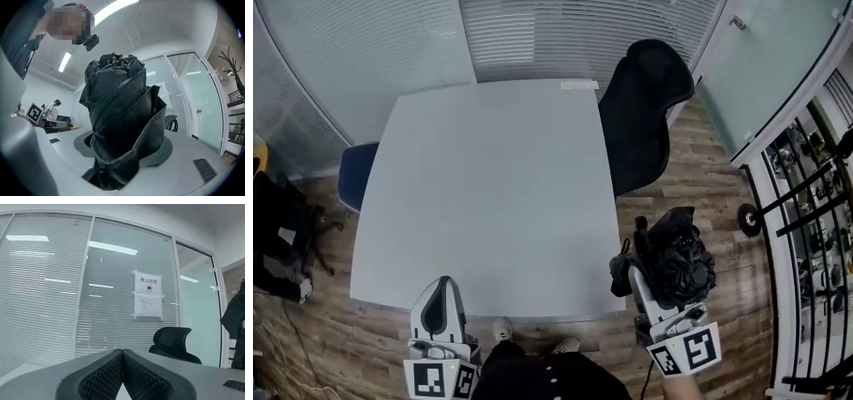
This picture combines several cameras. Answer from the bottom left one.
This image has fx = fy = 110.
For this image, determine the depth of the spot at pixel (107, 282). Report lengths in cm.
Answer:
103.2 centimetres
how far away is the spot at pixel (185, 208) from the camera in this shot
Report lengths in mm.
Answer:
1544 millimetres
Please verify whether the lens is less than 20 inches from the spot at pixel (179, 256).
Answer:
No
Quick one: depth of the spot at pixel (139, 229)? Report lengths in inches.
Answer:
48.3 inches
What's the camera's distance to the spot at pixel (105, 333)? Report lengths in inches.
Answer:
37.9 inches
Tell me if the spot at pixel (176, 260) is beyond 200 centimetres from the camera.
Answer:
No
